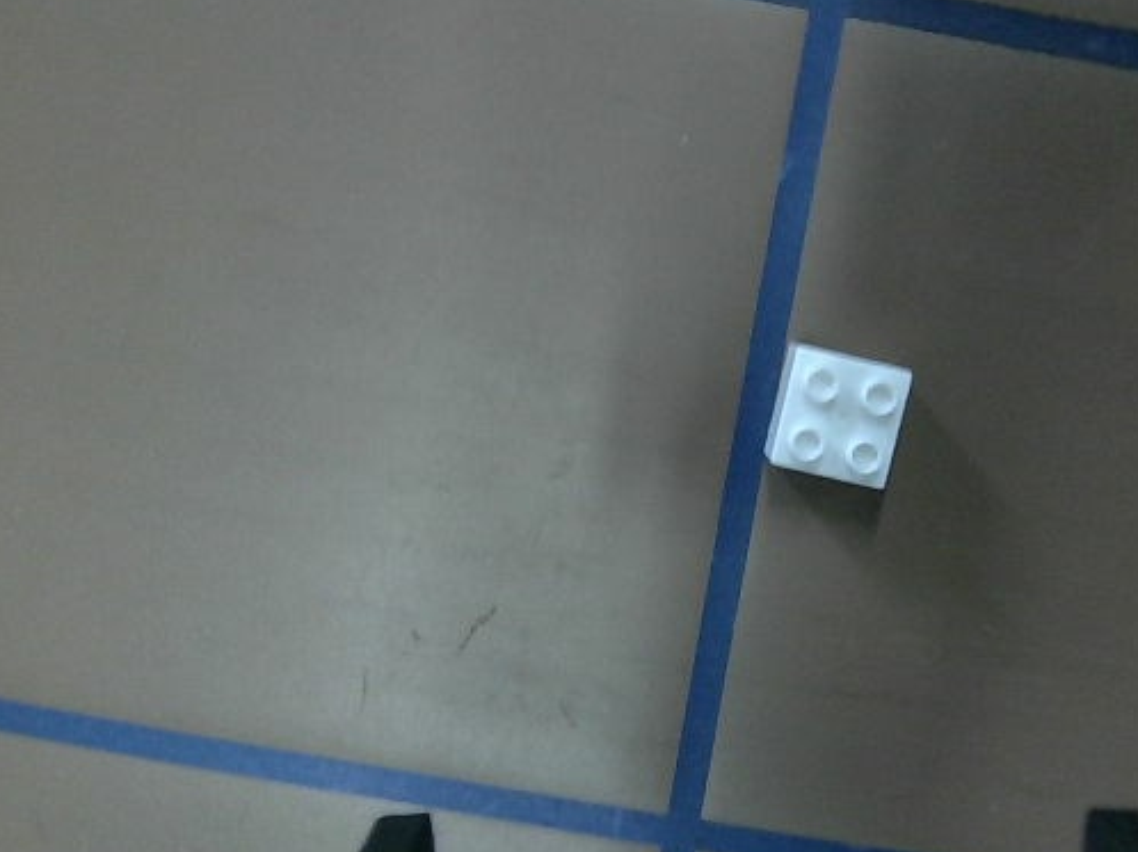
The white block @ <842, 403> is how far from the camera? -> It's about 27.0 centimeters away.
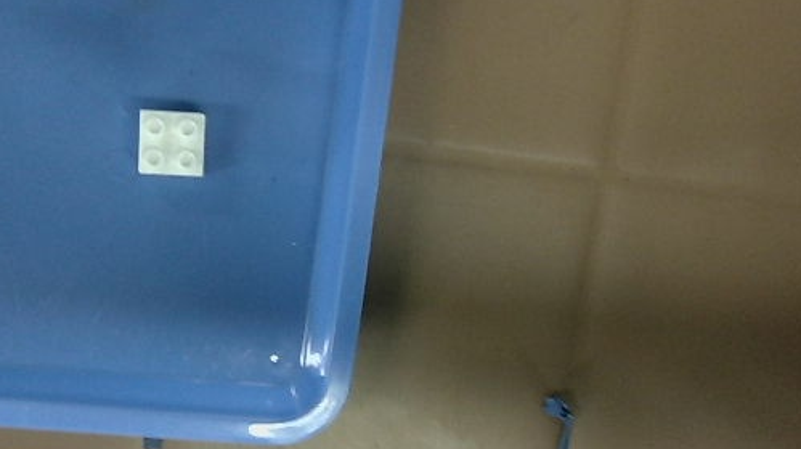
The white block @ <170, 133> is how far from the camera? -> It's about 37.3 centimeters away.
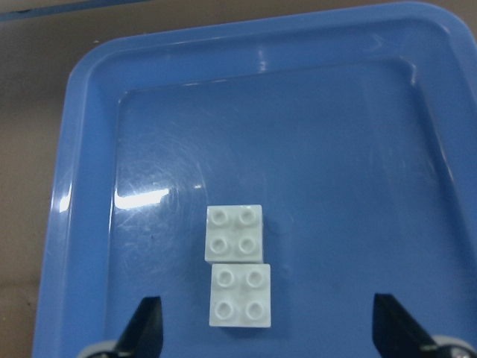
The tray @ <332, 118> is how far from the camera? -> It's about 23.8 centimeters away.
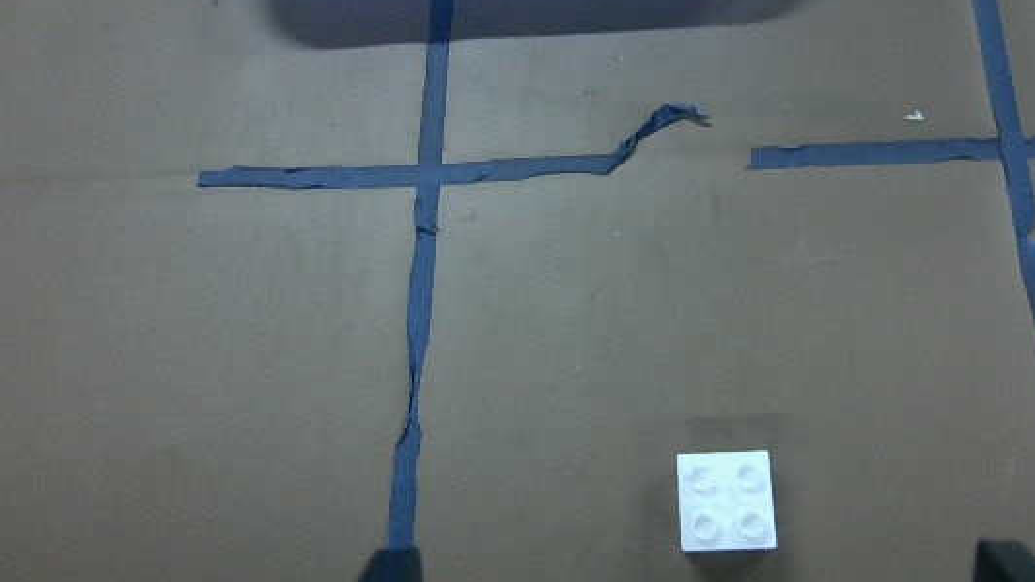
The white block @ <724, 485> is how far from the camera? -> It's about 30.6 centimeters away.
